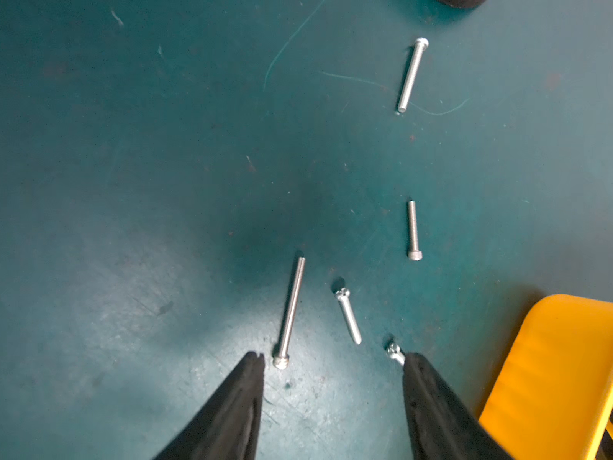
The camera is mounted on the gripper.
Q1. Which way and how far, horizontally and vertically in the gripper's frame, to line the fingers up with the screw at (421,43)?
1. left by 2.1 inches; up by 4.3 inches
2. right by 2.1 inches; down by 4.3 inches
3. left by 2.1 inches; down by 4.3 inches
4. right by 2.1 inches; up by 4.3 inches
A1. 4.

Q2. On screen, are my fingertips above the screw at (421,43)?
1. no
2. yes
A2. 1.

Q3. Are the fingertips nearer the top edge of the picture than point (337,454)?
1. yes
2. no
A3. 1.

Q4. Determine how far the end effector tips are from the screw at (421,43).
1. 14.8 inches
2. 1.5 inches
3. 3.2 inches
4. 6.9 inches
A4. 4.

